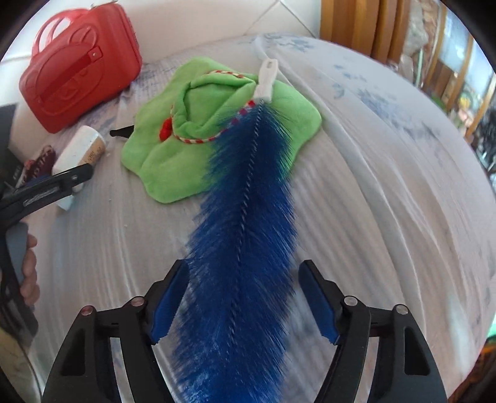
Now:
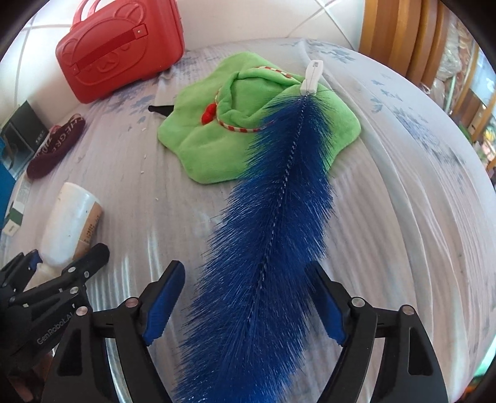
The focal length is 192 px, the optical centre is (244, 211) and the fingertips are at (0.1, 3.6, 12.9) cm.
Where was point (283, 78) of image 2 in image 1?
[235, 79]
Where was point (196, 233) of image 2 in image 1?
[166, 254]
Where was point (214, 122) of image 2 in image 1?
[172, 137]
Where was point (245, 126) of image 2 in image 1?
[200, 137]
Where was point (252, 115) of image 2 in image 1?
[205, 124]
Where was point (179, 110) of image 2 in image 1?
[138, 130]
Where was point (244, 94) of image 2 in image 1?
[197, 103]
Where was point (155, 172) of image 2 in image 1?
[122, 198]
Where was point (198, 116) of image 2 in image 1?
[157, 134]
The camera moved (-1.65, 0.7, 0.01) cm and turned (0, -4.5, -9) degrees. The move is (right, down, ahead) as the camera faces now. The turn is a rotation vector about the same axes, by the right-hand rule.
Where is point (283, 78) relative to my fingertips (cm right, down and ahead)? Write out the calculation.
Same point in image 1: (235, 79)
Lens distortion: too large to triangulate
Depth ≈ 16.0 cm
Right of the camera ≈ 4.1 cm
Down from the camera ≈ -13.6 cm
From the fingertips = (right, down, depth) - fingertips = (4.1, -13.6, 16.0) - (0.1, 3.6, 12.9) = (4.0, -17.2, 3.1) cm
Between the fingers? no
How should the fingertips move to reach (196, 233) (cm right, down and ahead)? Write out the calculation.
Same point in image 1: (166, 254)
Lens distortion: too large to triangulate
Depth ≈ 13.3 cm
Right of the camera = (x - centre x) * depth / focal length = (196 - 244) * 13.3 / 192 = -3.3 cm
Down from the camera = (y - centre y) * depth / focal length = (233 - 211) * 13.3 / 192 = 1.5 cm
From the fingertips = (right, down, depth) - fingertips = (-3.3, 1.5, 13.3) - (0.1, 3.6, 12.9) = (-3.4, -2.1, 0.4) cm
Between the fingers? no
